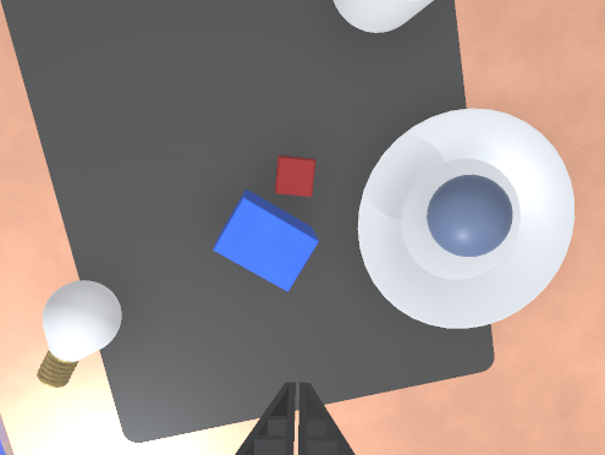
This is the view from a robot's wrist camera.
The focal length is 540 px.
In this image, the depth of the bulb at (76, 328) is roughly 0.407 meters.
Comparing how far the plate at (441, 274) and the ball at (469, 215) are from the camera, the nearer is the ball.
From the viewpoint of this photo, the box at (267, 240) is 0.398 meters away.
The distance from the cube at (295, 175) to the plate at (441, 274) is 0.162 meters.
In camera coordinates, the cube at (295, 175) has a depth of 0.429 meters.
